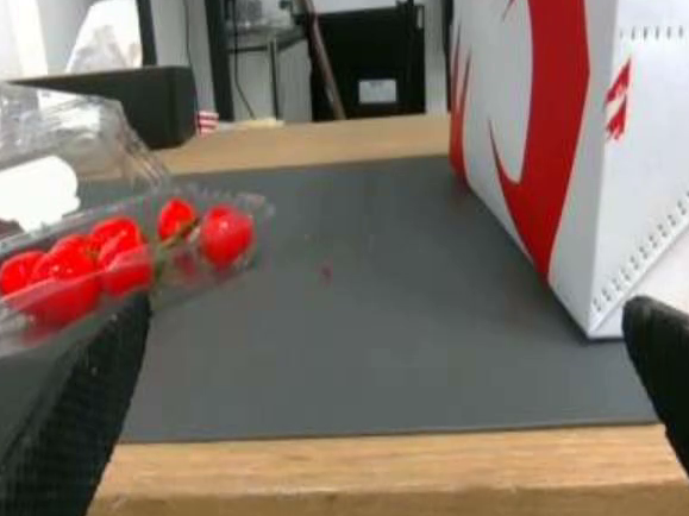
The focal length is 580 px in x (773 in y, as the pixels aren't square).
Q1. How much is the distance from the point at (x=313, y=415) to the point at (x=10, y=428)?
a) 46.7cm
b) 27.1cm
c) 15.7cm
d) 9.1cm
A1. c) 15.7cm

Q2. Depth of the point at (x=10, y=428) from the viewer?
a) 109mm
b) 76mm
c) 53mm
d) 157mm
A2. b) 76mm

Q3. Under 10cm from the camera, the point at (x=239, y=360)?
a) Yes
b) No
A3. b) No

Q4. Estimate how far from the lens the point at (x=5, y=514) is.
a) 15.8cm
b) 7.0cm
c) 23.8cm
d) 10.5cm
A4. b) 7.0cm

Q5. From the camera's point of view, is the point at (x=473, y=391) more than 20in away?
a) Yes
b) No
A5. b) No

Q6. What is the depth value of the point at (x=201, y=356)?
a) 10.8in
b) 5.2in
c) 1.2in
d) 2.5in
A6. a) 10.8in

